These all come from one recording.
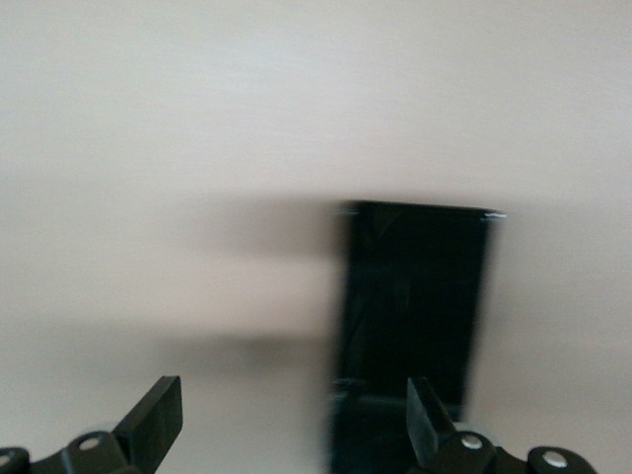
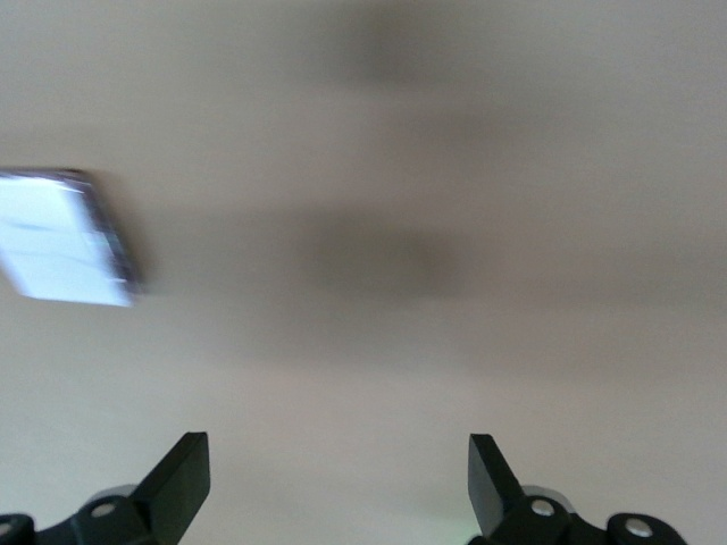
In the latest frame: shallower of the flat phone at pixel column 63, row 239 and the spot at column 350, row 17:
the spot at column 350, row 17
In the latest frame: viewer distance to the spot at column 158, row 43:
0.190 meters
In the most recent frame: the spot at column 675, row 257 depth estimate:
0.218 meters
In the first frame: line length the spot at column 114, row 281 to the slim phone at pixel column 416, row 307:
0.152 meters
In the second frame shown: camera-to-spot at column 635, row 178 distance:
0.197 meters
